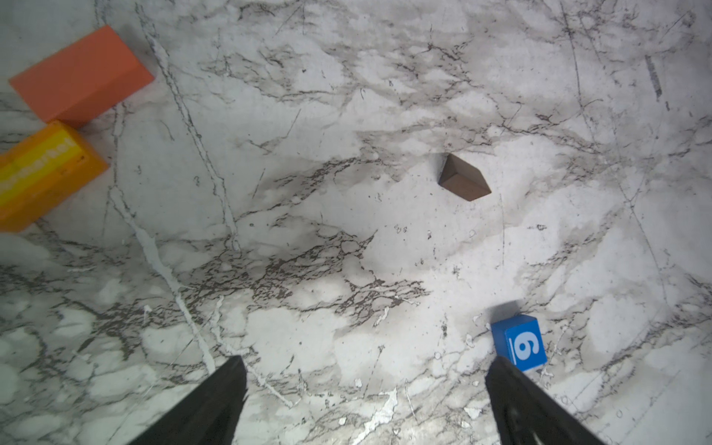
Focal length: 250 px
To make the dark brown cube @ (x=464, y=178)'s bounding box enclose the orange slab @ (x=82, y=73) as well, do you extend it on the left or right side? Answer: left
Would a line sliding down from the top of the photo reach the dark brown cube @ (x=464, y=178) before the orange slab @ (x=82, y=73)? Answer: no
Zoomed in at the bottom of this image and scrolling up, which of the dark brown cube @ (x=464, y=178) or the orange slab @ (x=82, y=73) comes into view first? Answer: the dark brown cube
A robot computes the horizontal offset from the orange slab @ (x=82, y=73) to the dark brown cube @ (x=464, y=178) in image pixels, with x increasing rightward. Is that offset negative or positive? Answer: positive
